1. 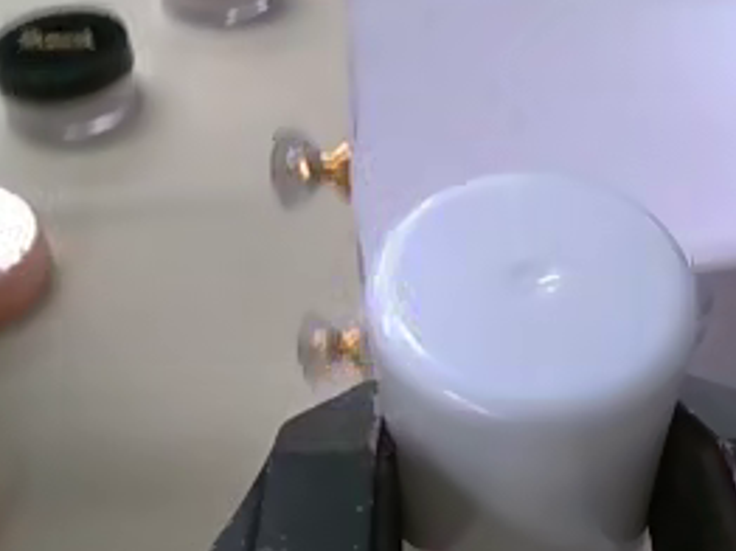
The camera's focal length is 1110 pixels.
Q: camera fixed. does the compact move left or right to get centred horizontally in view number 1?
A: right
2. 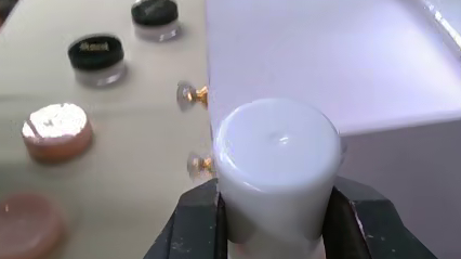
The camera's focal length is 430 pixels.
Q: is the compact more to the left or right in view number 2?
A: left
